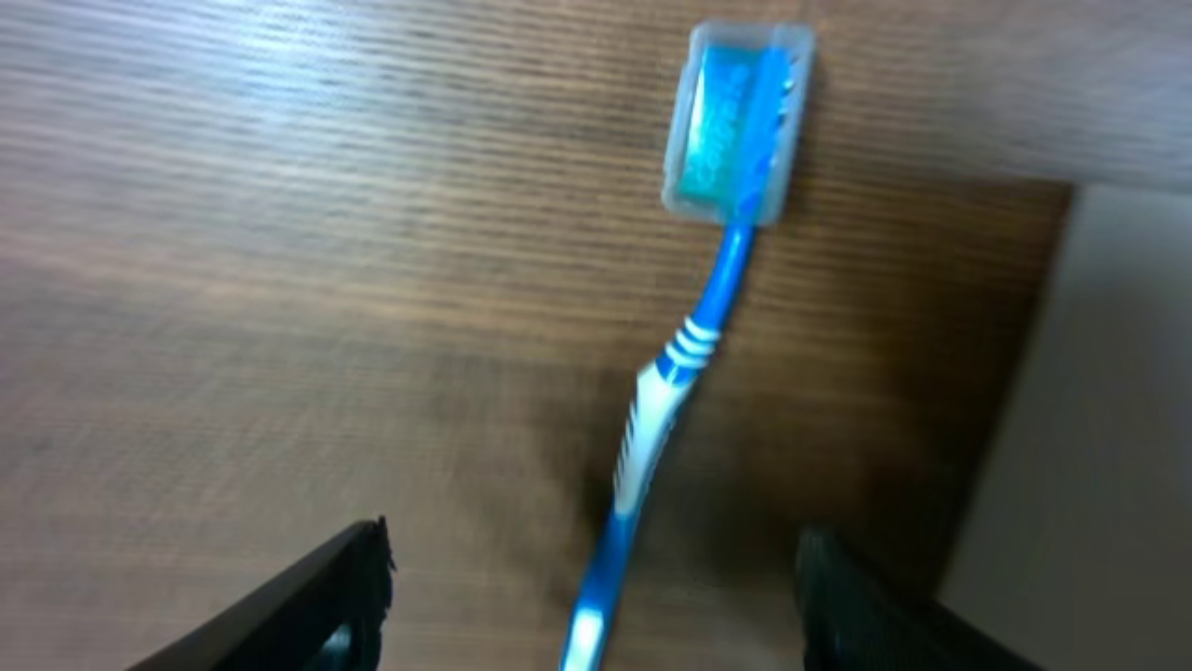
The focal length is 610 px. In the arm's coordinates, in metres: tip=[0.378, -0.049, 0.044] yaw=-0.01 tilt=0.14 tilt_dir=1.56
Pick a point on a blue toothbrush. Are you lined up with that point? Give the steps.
Blue toothbrush: pixel (747, 157)
Going straight down, the gripper lands at: (594, 406)
Offset right in the picture ~ 0.029 m
Offset up in the picture ~ 0.059 m
Picture right, in the arm's axes = (cos(yaw), sin(yaw)) = (cos(-0.01), sin(-0.01)) = (1.000, -0.010)
Picture up, in the arm's axes = (-sin(yaw), cos(yaw)) = (0.010, 1.000)
Move = offset right * picture right + offset up * picture up = 0.029 * (1.000, -0.010) + 0.059 * (0.010, 1.000) = (0.030, 0.059) m
New position = tip + move = (0.378, -0.049) + (0.030, 0.059) = (0.408, 0.010) m
Distance to move = sqrt(0.030**2 + 0.059**2) = 0.066 m
Lined up (within 0.02 m)? 0.066 >= 0.02, so no
